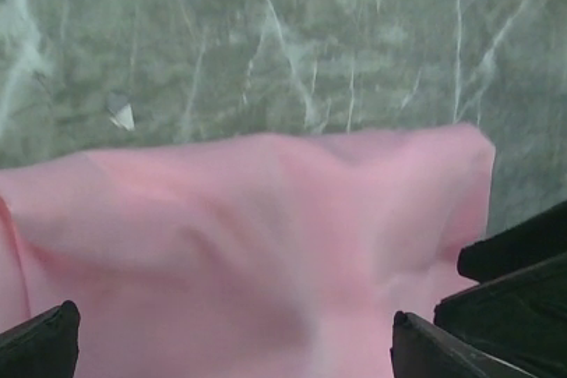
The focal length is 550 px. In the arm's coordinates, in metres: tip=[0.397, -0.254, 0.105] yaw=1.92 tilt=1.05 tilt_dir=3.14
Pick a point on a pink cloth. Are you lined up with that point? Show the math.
Pink cloth: at (236, 272)
Spot straight below the gripper: (155, 312)
Offset right in the image ≈ 0.030 m
Offset up in the image ≈ 0.016 m
Image right, in the arm's axes = (cos(yaw), sin(yaw)) = (cos(1.92), sin(1.92)) = (-0.342, 0.940)
Image up, in the arm's axes = (-sin(yaw), cos(yaw)) = (-0.940, -0.342)
Move = offset right × image right + offset up × image up = 0.030 × (-0.342, 0.940) + 0.016 × (-0.940, -0.342) = (-0.025, 0.023) m
New position = tip + move = (0.397, -0.254) + (-0.025, 0.023) = (0.372, -0.231) m
Distance to move = √((-0.025)² + 0.023²) = 0.034 m
Lined up (within 0.02 m)? 0.034 ≥ 0.02, so no
